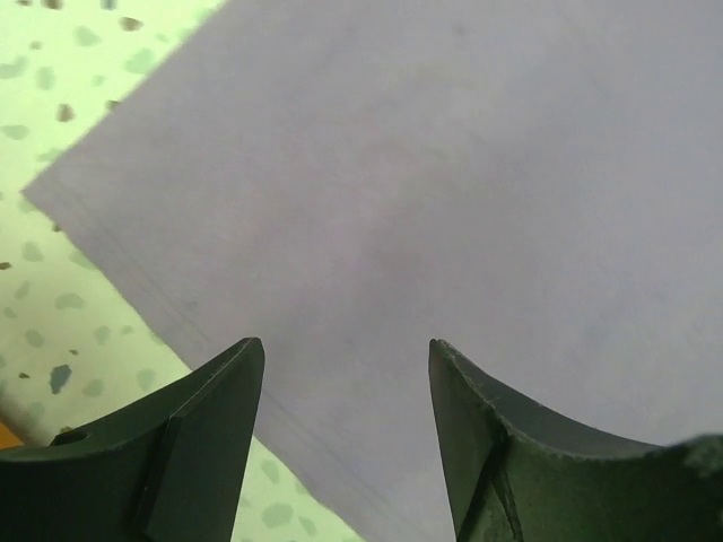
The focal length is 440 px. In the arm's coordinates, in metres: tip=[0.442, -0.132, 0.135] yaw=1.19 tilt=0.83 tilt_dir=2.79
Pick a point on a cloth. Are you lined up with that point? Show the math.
Cloth: pixel (350, 181)
Going straight down, the gripper lands at: (357, 311)
Gap right in the image ≈ -0.005 m
Gap up in the image ≈ 0.079 m
Image right, in the arm's axes = (cos(yaw), sin(yaw)) = (cos(1.19), sin(1.19)) = (0.372, 0.928)
Image up, in the arm's axes = (-sin(yaw), cos(yaw)) = (-0.928, 0.372)
Move = gap right * image right + gap up * image up = -0.005 * (0.372, 0.928) + 0.079 * (-0.928, 0.372) = (-0.075, 0.025) m
Target = tip + move = (0.442, -0.132) + (-0.075, 0.025) = (0.367, -0.107) m
Length of the move = sqrt((-0.075)^2 + 0.025^2) = 0.079 m
Lined up (within 0.02 m)? 0.079 >= 0.02, so no
